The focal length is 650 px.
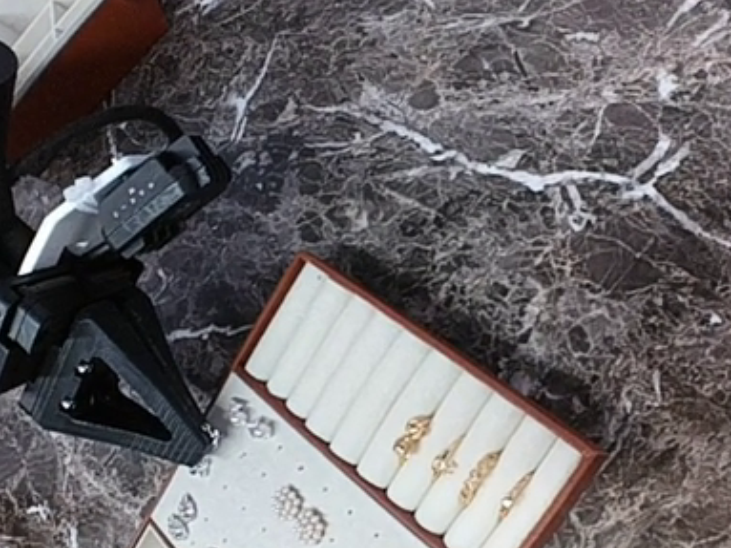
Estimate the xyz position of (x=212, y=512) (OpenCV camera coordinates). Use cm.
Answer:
(-6.8, 10.6, 27.3)

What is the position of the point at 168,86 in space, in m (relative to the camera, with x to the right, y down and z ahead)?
(-0.135, -0.130, 0.426)

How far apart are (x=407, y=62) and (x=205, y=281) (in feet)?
0.517

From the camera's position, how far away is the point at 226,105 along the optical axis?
0.384 meters

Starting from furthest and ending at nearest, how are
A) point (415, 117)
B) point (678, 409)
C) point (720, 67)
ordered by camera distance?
point (415, 117), point (720, 67), point (678, 409)

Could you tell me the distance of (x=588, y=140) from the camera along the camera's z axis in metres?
0.256

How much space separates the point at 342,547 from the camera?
0.774 ft

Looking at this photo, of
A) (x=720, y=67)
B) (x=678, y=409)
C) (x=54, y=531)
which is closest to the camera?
(x=678, y=409)

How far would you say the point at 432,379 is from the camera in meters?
0.239

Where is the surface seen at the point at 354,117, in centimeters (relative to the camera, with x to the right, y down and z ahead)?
(-0.6, -7.9, 32.7)

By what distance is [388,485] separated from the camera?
0.235 metres

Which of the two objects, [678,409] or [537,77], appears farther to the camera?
[537,77]

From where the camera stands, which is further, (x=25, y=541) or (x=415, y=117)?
(x=25, y=541)

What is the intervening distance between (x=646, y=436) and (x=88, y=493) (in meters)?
0.313

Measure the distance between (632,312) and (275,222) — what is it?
183 millimetres

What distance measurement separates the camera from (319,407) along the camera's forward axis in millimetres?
261

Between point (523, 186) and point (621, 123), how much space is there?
49mm

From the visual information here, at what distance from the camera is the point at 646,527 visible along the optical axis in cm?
20.2

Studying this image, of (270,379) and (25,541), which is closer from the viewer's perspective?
(270,379)

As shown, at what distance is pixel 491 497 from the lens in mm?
214

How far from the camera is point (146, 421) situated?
0.277 metres

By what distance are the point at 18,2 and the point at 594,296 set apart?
0.601 metres

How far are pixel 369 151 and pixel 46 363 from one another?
0.585ft
